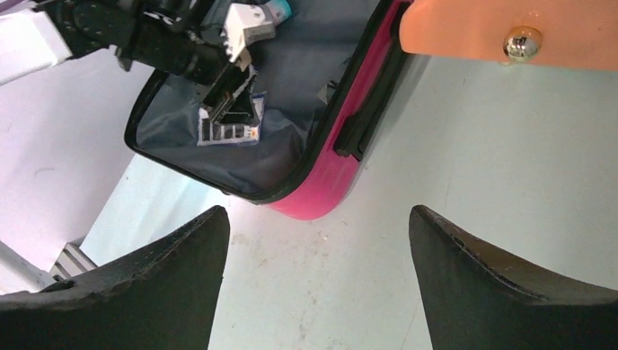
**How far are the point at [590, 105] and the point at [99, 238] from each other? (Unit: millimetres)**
830 mm

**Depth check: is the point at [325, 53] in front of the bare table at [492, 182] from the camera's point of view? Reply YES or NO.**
NO

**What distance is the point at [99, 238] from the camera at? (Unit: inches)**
30 in

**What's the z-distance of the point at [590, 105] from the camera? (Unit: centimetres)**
39 cm

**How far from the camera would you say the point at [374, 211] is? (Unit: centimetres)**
48 cm

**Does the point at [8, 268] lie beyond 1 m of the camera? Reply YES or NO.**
NO

